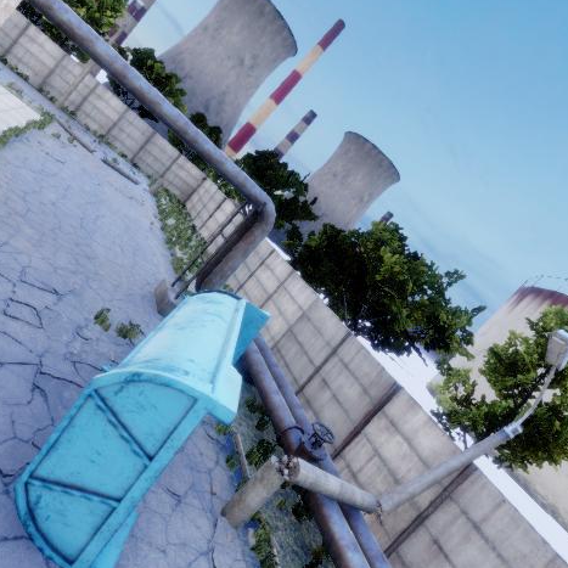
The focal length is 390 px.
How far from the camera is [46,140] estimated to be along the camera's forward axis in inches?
794

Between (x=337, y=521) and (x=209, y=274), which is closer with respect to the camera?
(x=337, y=521)

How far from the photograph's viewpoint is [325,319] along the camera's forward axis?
51.6 ft

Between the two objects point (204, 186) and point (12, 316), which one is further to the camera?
point (204, 186)

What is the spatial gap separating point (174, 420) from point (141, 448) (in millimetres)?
524

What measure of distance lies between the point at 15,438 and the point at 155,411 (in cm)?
273

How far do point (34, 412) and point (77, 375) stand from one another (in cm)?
138

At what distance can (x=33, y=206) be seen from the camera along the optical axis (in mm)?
12517

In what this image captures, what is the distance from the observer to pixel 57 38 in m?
31.1

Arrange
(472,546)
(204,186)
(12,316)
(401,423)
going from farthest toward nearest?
(204,186), (401,423), (472,546), (12,316)

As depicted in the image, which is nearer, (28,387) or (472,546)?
(28,387)

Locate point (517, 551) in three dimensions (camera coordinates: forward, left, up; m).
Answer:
(8.38, -4.80, -5.47)

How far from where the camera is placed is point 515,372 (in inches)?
602

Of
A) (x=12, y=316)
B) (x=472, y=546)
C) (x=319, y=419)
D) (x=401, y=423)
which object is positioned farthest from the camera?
(x=319, y=419)

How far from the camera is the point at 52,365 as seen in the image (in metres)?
7.42

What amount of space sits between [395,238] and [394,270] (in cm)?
169

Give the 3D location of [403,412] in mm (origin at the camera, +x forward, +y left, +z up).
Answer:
(11603, -3466, -3712)

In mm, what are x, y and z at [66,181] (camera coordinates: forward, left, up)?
(17031, 9679, 4585)

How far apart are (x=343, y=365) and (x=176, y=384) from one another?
9.99 metres

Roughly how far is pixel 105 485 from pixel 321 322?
11560mm

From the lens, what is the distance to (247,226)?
45.9 feet

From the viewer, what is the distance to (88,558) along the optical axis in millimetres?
4952

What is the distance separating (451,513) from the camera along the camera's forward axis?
9.52 meters
